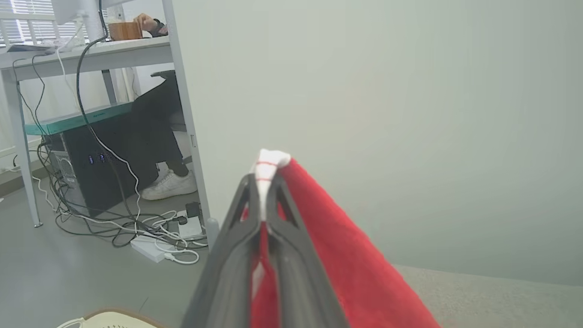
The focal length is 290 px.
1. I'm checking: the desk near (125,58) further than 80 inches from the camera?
no
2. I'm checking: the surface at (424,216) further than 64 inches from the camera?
no
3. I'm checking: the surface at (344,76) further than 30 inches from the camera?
no
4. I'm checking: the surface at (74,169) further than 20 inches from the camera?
yes
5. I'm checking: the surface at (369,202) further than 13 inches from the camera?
yes
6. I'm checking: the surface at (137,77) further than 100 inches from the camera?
no
